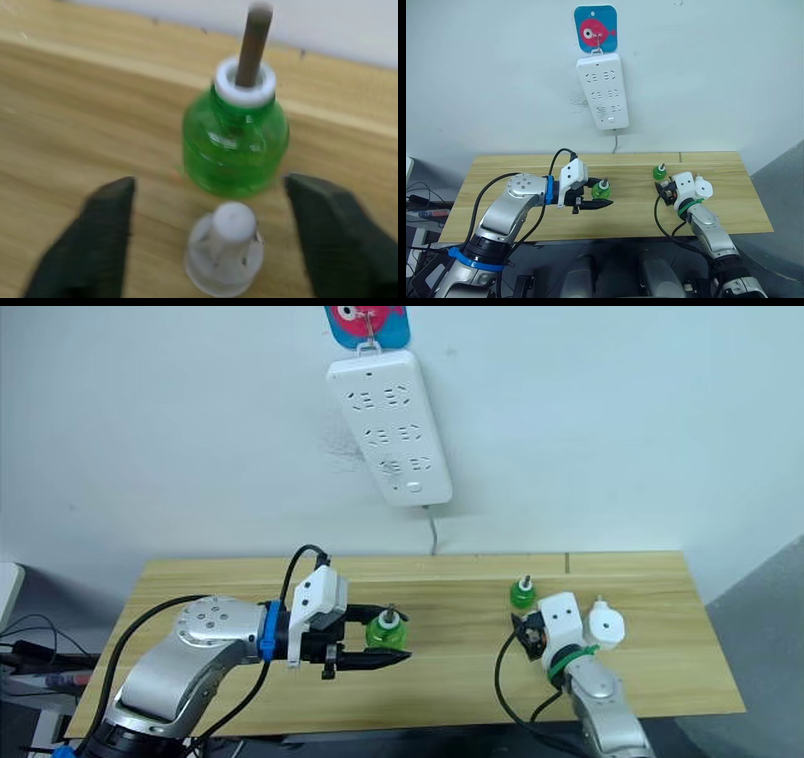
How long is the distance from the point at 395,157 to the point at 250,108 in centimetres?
9.9

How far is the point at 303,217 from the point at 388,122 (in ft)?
0.359

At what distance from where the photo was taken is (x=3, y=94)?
0.549 ft

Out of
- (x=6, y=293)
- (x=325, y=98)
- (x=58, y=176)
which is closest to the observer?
(x=6, y=293)

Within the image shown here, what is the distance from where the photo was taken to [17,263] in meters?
0.116

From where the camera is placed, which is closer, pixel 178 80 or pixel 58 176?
pixel 58 176

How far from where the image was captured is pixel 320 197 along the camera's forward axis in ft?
0.274

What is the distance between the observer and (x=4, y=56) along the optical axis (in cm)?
18.6

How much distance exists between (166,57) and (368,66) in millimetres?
122

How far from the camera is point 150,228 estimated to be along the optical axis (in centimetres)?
12.7

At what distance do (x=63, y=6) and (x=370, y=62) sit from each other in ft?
0.689

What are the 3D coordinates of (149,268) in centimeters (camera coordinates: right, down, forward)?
(-1.9, 4.4, 11.7)

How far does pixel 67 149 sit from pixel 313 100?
13.2 centimetres

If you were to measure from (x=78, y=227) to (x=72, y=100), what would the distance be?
0.107m

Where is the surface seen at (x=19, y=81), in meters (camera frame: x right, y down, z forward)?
(-0.101, -0.038, 0.174)

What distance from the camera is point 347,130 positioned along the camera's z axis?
6.57 inches

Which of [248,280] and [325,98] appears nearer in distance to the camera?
[248,280]

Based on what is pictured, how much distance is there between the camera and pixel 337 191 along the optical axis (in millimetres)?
84

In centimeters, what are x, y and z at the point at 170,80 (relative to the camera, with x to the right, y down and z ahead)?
(-1.6, -3.9, 18.1)

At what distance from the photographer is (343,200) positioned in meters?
0.080

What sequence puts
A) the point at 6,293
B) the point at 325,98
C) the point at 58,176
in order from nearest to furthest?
the point at 6,293
the point at 58,176
the point at 325,98

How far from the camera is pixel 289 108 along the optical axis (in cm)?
17.3

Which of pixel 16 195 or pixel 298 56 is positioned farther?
pixel 298 56
